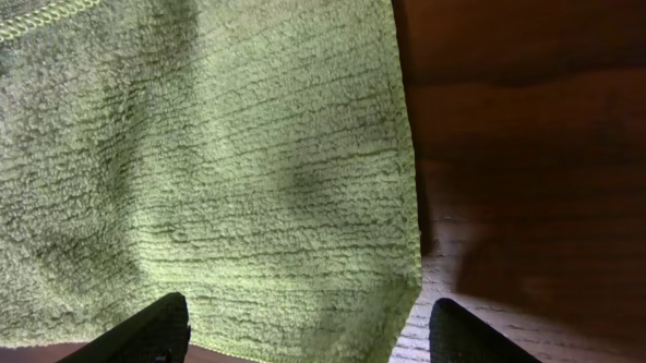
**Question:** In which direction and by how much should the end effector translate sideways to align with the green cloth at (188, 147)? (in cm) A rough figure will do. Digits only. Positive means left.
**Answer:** 4

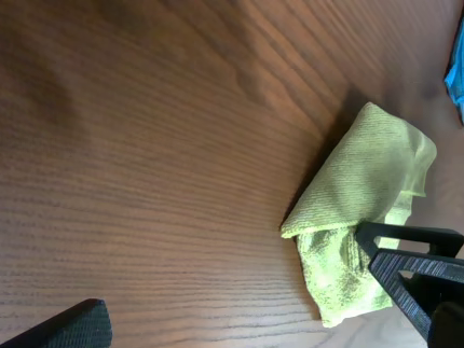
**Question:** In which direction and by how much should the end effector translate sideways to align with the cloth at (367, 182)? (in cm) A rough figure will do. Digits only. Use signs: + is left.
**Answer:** -8

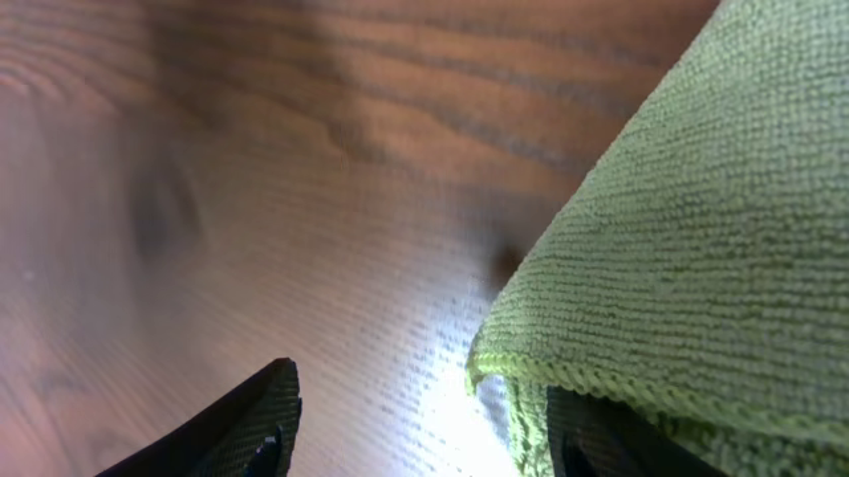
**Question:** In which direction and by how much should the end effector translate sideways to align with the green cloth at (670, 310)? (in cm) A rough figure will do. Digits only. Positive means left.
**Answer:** -5

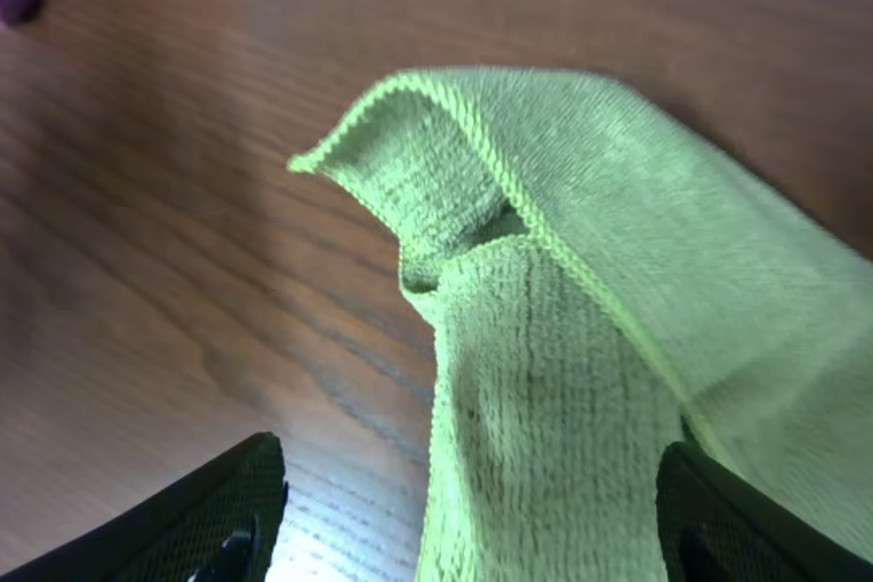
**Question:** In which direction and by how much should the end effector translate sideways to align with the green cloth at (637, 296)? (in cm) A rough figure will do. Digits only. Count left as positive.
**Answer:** -4

